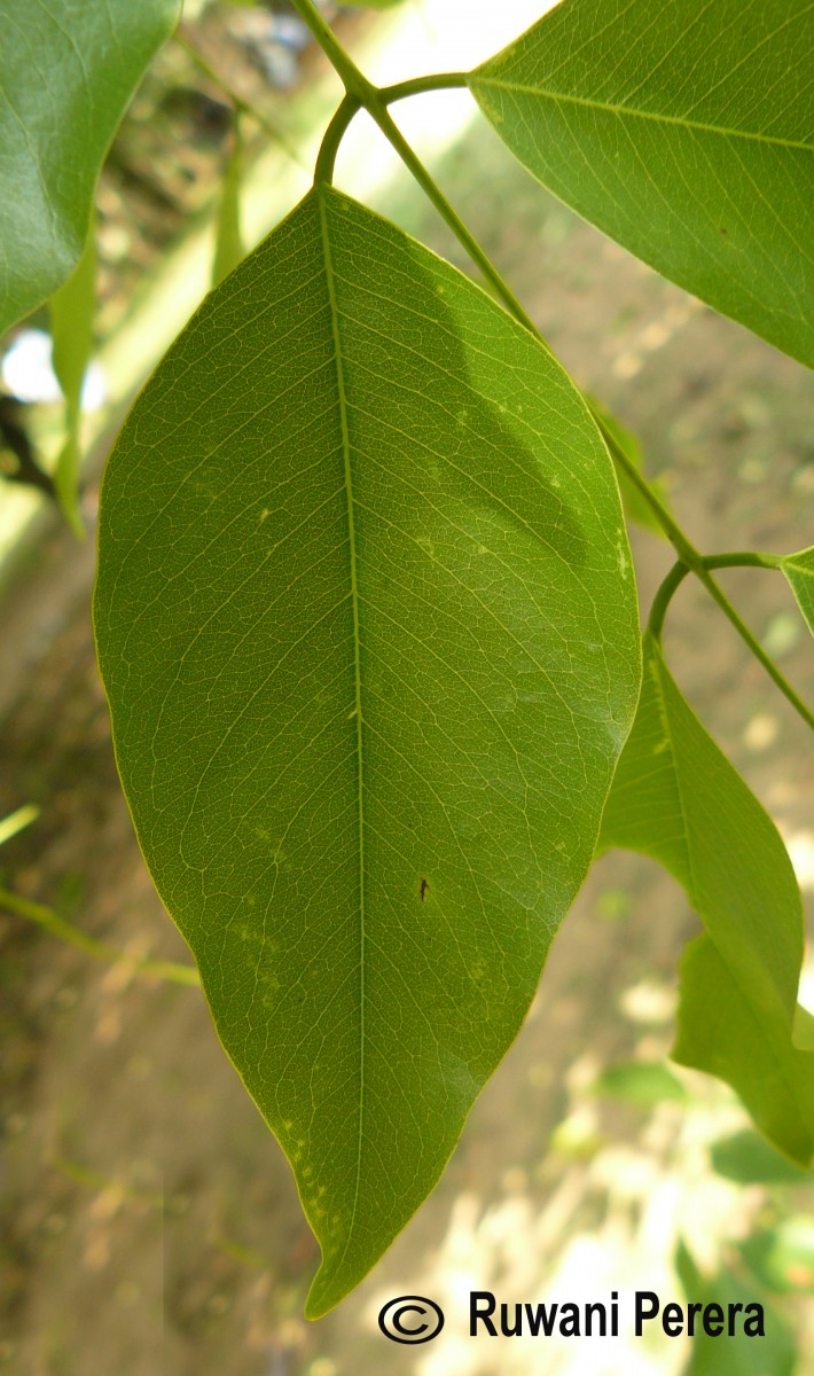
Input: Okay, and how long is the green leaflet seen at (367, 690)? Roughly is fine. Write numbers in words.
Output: ten centimetres
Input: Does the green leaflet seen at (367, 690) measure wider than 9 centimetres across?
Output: no
